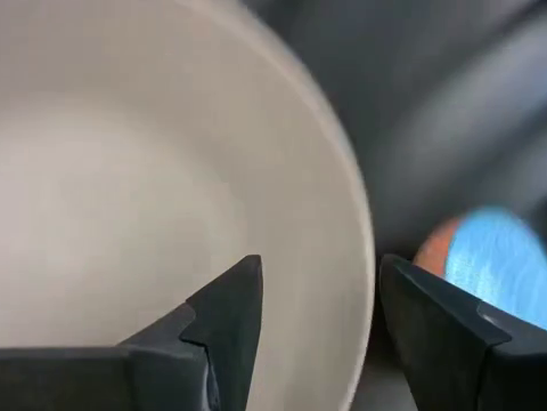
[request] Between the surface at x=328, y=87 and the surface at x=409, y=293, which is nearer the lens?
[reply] the surface at x=409, y=293
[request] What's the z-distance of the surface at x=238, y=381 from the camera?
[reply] about 77 mm
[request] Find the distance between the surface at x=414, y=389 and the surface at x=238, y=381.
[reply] about 40 mm
